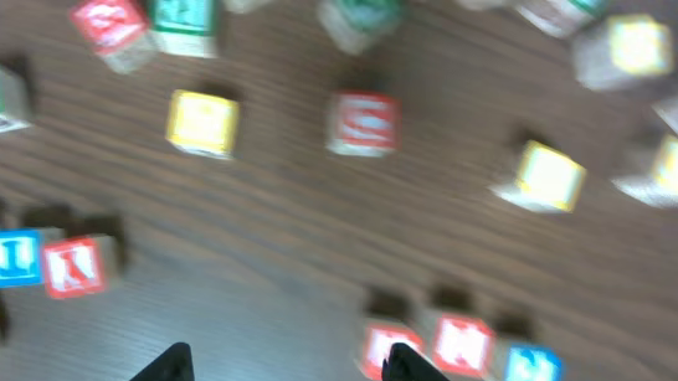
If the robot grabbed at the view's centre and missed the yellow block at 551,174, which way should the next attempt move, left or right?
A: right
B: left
A: right
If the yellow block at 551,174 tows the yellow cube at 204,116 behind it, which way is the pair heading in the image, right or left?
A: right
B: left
A: right
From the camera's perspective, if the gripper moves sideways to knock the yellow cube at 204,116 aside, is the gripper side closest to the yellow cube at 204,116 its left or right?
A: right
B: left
B: left
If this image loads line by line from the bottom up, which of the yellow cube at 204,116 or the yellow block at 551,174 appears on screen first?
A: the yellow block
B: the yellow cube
A: the yellow block
